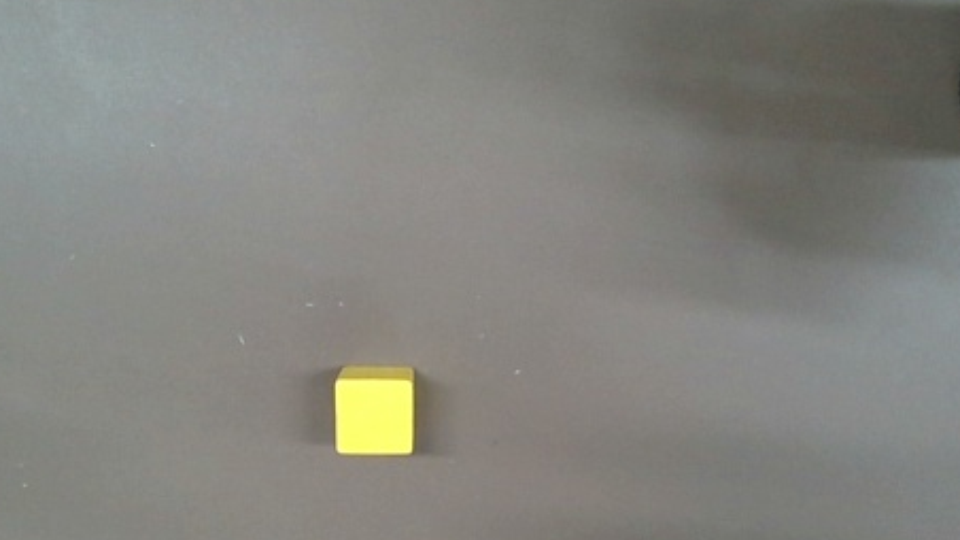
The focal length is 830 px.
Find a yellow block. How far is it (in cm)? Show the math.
Pixel: (374, 396)
Edge pixels: (374, 368), (374, 453)
Apparent size = 453 - 368 = 85 px
True size ≈ 5.5 cm
Distance from the camera = focal length * true size / apparent size = 830 * 5.5 / 85 = 53.7 cm
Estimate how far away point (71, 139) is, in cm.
55.1
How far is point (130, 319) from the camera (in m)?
0.571
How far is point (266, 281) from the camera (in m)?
0.565
